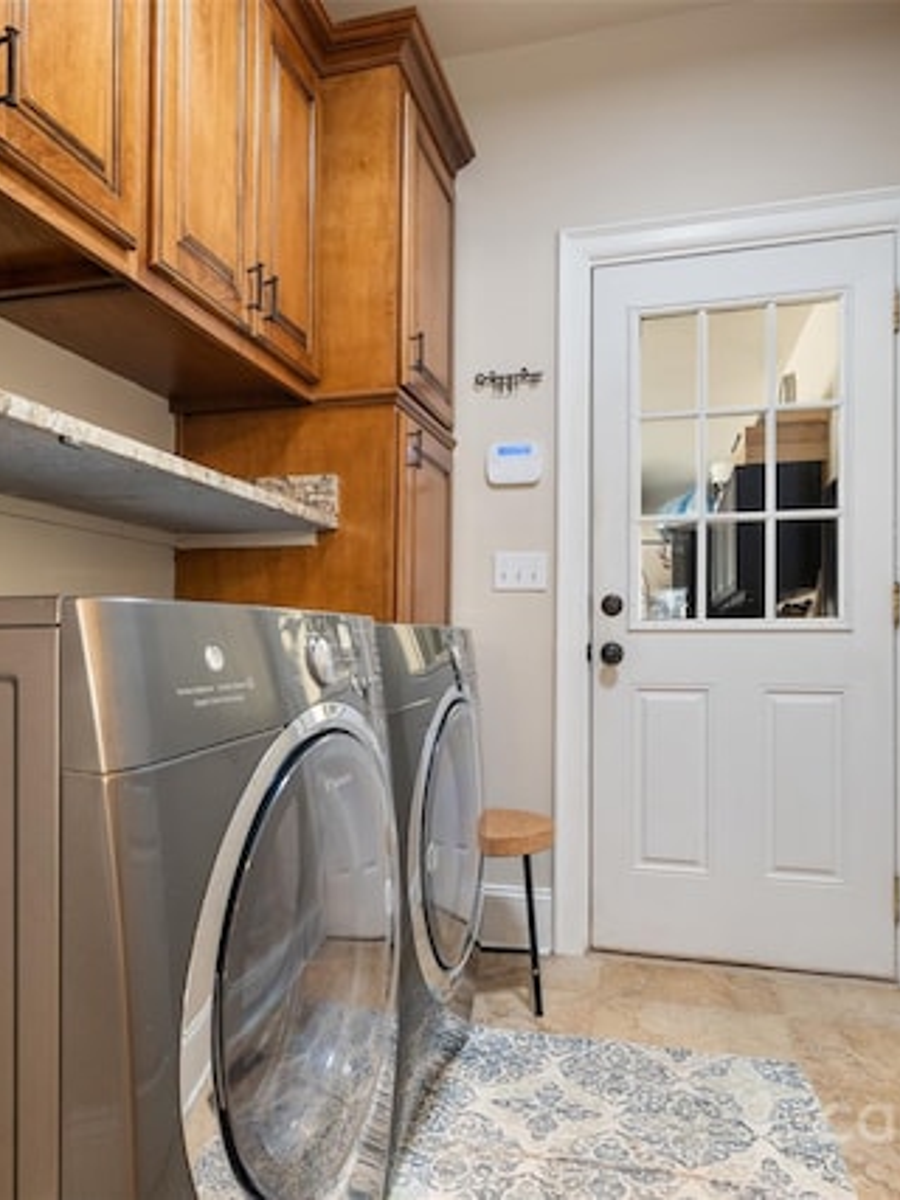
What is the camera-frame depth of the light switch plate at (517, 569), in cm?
248.4
